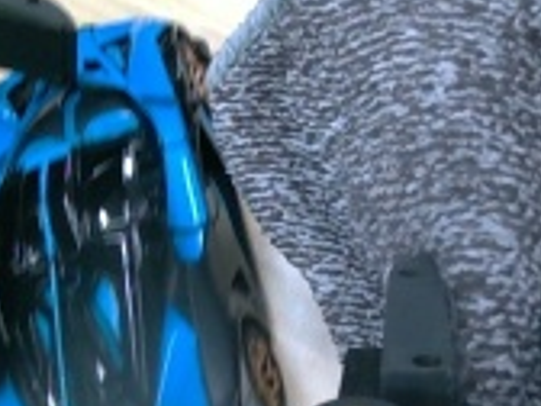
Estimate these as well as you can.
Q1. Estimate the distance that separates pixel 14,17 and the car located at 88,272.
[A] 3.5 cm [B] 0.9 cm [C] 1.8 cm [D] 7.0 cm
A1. [D] 7.0 cm

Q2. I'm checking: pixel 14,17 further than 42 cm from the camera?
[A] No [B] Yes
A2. [A] No

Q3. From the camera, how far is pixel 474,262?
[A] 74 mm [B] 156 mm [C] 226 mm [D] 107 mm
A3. [A] 74 mm

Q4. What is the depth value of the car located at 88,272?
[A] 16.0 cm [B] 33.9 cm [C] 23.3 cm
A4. [A] 16.0 cm

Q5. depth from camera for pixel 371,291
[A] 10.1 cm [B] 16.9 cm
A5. [A] 10.1 cm

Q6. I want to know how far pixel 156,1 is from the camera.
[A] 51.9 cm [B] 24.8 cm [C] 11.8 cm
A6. [B] 24.8 cm

